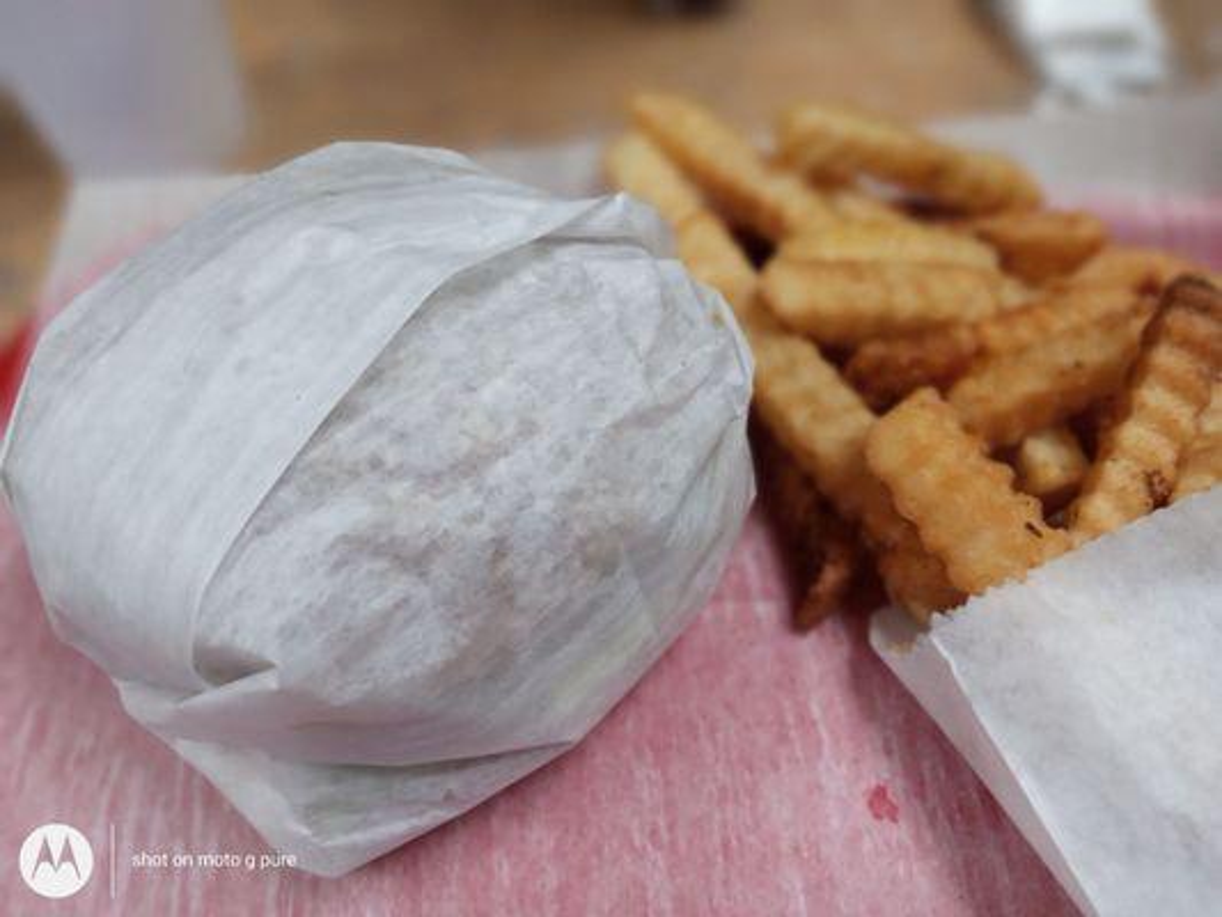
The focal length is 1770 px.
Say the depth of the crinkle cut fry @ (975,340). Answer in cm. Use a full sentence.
Along the camera's viewing axis, the crinkle cut fry @ (975,340) is 32.4 cm out.
